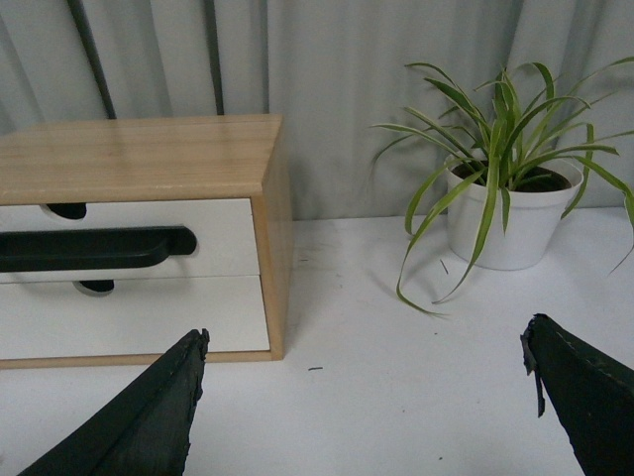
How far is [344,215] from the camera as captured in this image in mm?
731

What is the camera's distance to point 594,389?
0.08 m

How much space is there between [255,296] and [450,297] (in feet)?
0.91

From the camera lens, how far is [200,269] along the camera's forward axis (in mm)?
368

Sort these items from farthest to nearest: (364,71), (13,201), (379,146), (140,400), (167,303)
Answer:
1. (379,146)
2. (364,71)
3. (167,303)
4. (13,201)
5. (140,400)

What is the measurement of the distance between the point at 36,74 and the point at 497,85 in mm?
674

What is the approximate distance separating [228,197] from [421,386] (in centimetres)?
27.1

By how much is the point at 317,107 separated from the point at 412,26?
6.82 inches

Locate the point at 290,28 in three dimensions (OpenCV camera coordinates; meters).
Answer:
(-0.037, -0.294, 0.538)

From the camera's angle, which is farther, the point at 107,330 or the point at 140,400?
the point at 107,330

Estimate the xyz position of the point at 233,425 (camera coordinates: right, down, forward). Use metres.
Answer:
(-0.079, 0.172, 0.369)

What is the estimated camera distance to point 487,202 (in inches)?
18.87

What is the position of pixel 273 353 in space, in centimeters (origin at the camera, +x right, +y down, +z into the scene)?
(-4.8, 12.1, 43.1)

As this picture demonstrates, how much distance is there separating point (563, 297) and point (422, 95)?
13.81 inches

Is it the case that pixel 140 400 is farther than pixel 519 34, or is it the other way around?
pixel 519 34

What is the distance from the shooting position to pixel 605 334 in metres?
0.46

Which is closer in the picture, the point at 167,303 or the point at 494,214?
the point at 167,303

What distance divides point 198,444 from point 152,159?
10.81 inches

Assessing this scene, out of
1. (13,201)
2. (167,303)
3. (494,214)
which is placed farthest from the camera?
(494,214)

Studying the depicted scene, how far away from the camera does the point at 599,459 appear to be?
0.08 metres

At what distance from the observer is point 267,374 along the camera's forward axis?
1.384 ft

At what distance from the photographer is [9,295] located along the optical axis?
0.38 metres

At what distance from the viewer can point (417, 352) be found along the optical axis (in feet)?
1.46
